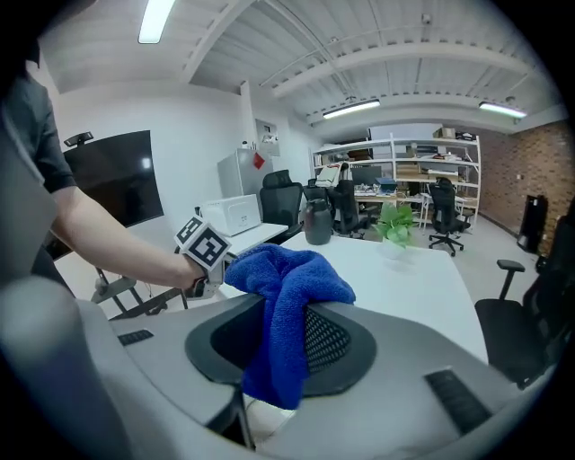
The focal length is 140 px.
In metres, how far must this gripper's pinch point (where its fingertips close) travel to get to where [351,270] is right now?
0.42

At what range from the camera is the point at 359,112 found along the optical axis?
2.50 meters

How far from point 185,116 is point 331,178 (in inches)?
77.24

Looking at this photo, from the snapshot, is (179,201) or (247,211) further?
(179,201)

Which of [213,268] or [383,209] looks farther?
[383,209]

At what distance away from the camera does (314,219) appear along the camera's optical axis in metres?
0.60

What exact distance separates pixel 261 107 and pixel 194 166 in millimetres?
1452

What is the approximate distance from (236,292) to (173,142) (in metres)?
1.82

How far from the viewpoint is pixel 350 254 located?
0.54m

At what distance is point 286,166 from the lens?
241.8cm

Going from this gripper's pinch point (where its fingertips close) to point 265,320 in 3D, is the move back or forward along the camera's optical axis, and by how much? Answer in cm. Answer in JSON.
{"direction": "back", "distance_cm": 2.0}

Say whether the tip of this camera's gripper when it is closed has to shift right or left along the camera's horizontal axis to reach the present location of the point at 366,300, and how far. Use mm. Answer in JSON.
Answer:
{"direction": "right", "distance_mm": 228}

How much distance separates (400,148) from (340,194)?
149.07 inches

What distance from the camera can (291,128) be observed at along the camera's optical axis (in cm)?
265.5

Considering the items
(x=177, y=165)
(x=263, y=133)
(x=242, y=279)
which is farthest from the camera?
(x=263, y=133)

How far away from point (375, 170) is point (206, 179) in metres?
2.88

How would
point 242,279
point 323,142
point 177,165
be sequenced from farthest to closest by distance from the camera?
1. point 323,142
2. point 177,165
3. point 242,279

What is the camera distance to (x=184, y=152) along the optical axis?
1290 millimetres

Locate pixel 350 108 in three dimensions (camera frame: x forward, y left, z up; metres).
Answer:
(1.953, -1.295, 2.321)

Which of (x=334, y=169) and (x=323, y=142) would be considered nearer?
(x=334, y=169)

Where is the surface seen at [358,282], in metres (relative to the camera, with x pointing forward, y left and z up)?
(0.379, -0.233, -0.171)

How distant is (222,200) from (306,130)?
3487 millimetres

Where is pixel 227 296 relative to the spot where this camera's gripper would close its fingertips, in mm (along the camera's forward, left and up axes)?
(298, 179, -172)

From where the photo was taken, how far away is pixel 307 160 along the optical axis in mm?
3280

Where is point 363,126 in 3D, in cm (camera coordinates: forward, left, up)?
(276.3, -208.8, 268.0)

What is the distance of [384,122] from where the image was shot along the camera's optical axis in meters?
2.38

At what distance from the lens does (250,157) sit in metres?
1.38
